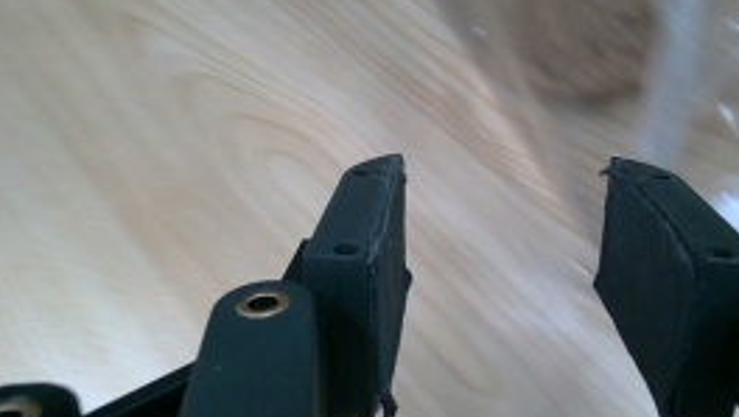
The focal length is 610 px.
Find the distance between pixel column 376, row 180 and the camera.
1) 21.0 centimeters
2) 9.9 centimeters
2

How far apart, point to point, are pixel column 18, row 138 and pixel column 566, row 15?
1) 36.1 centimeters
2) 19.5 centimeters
2

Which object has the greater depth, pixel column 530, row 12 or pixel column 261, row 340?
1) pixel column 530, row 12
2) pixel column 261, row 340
1

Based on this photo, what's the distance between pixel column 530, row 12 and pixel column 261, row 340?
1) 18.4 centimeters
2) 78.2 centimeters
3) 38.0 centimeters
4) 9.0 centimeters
1

